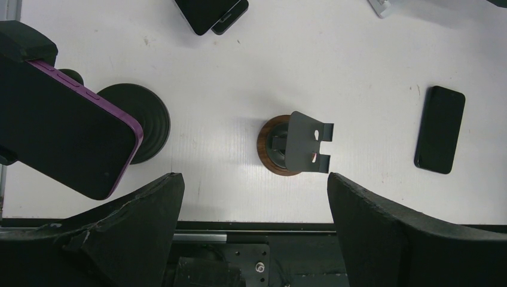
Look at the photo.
### hey which is nearer the gripper tips, the flat phone at column 439, row 137 or the grey stand at column 306, row 142?
Go with the grey stand.

### how far to the purple phone at column 60, row 137 from the fingertips
[millimetres] No need to be exact.
Estimated at 117 millimetres.

### My fingers vs the black stand at column 146, row 119: how far apart, left to right? [millimetres] No need to be exact.
150 millimetres left, approximately.

